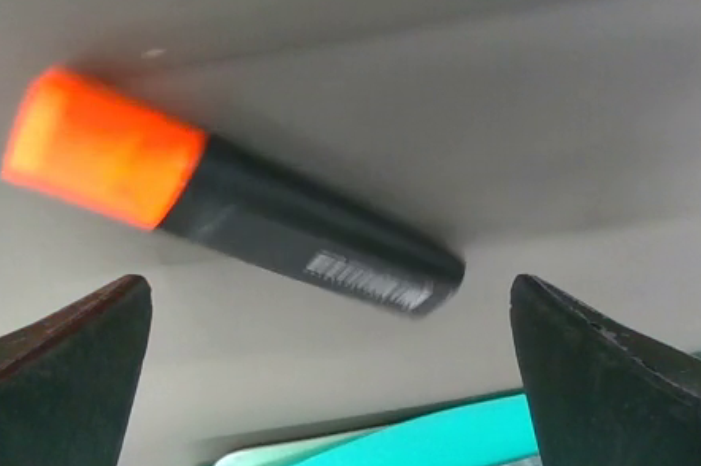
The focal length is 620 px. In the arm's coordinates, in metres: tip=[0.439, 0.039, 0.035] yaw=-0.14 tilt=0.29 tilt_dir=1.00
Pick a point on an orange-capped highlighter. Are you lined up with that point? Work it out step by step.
Orange-capped highlighter: pixel (92, 148)
Where the gripper would land: (325, 274)
Offset right in the picture ≈ -0.046 m
Offset up in the picture ≈ 0.041 m
Picture right, in the arm's axes = (cos(yaw), sin(yaw)) = (cos(-0.14), sin(-0.14)) = (0.990, -0.140)
Picture up, in the arm's axes = (-sin(yaw), cos(yaw)) = (0.140, 0.990)
Move = offset right × picture right + offset up × picture up = -0.046 × (0.990, -0.140) + 0.041 × (0.140, 0.990) = (-0.040, 0.047) m
Goal = tip + move = (0.439, 0.039) + (-0.040, 0.047) = (0.399, 0.086) m
Length of the move = √((-0.040)² + 0.047²) = 0.062 m
Lined up (within 0.02 m)? 0.062 ≥ 0.02, so no
